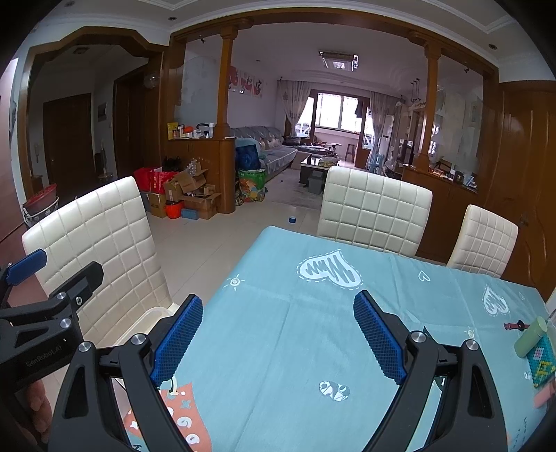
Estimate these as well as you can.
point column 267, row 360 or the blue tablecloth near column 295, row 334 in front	point column 267, row 360
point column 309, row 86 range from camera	475.4 centimeters
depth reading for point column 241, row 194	271.1 centimeters
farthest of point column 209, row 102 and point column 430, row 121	point column 209, row 102
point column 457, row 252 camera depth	64.7 centimeters
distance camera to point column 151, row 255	58.9 centimeters
